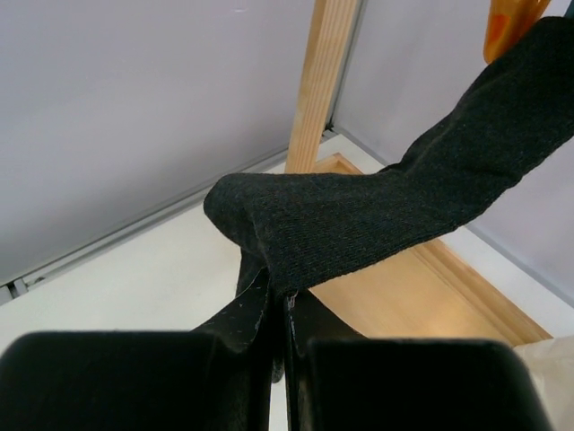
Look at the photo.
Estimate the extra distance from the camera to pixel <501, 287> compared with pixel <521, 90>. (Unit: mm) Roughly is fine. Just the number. 419
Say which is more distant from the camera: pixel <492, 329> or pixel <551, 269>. pixel <551, 269>
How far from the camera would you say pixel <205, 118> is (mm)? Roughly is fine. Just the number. 572
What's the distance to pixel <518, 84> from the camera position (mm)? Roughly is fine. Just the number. 138
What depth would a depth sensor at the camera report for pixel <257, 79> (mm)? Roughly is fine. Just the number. 592
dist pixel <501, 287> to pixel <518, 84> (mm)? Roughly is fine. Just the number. 514
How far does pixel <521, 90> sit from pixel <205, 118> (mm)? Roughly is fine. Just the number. 502
